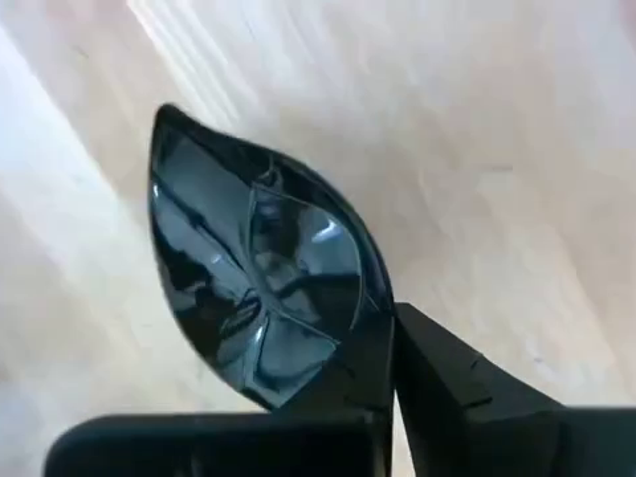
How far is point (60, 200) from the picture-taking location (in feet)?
0.588

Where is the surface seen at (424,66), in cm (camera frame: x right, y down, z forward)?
(3.5, -5.6, 13.7)

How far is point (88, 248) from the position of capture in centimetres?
18.3

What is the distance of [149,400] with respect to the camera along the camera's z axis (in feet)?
0.661

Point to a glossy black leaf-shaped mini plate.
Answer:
(256, 286)

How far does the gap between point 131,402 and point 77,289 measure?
0.191ft

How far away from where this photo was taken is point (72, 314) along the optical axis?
19.5cm

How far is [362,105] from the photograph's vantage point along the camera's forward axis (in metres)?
0.144

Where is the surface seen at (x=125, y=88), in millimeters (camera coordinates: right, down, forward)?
(-70, -54, 160)

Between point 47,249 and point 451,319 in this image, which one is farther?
point 47,249

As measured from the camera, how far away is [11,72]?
167 millimetres

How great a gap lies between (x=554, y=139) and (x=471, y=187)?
30 mm

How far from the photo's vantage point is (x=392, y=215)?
0.503 feet

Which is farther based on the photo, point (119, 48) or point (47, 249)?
point (47, 249)

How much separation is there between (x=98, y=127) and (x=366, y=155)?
0.102 m

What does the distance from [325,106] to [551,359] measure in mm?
126

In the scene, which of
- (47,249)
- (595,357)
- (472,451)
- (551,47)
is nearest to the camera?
(472,451)

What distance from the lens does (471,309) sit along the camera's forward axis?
158 millimetres
